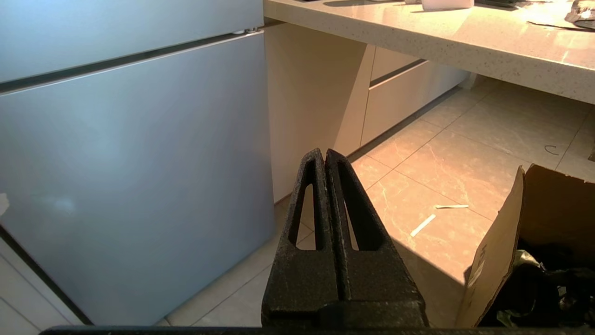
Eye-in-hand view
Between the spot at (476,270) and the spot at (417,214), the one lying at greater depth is the spot at (417,214).
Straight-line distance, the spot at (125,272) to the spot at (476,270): 1015 millimetres.
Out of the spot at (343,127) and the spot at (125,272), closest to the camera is the spot at (125,272).
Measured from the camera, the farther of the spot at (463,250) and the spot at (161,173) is the spot at (463,250).
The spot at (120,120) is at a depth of 558 millimetres.
